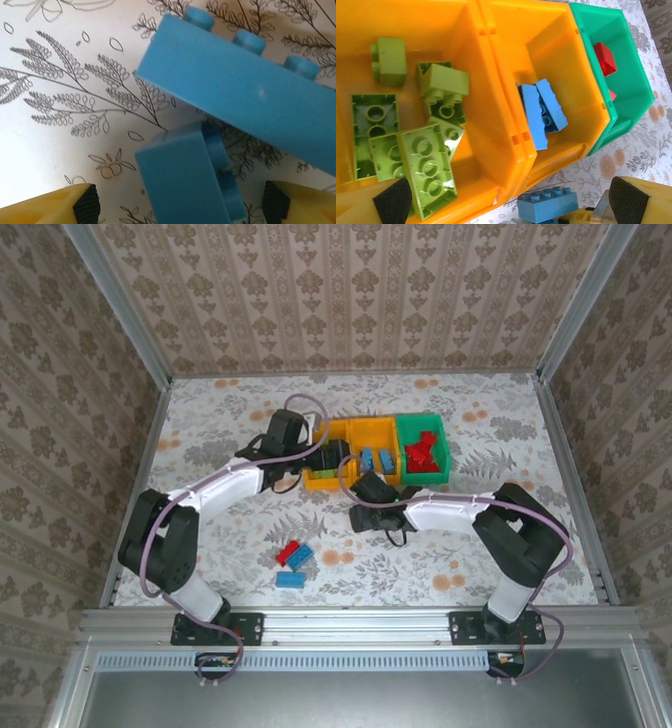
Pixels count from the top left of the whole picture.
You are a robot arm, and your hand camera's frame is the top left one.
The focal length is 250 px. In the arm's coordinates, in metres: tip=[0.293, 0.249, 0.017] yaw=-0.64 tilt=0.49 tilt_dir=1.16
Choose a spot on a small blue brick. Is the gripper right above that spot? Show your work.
Small blue brick: at (190, 200)
Where the gripper would land: (181, 194)
Error right in the image ≈ 0.005 m
Error up in the image ≈ 0.006 m (measured parallel to the ground, though from here the point appears below the landing spot)
Image right, in the arm's axes = (cos(yaw), sin(yaw)) = (cos(-0.64), sin(-0.64)) = (0.802, -0.597)
Image up, in the arm's axes = (-sin(yaw), cos(yaw)) = (0.597, 0.802)
Move = error right × image right + error up × image up = 0.005 × (0.802, -0.597) + 0.006 × (0.597, 0.802) = (0.008, 0.002) m
Goal = tip + move = (0.293, 0.249) + (0.008, 0.002) = (0.301, 0.251) m
Distance to move = √(0.008² + 0.002²) = 0.008 m
Lined up (within 0.02 m)? 0.008 < 0.02, so yes
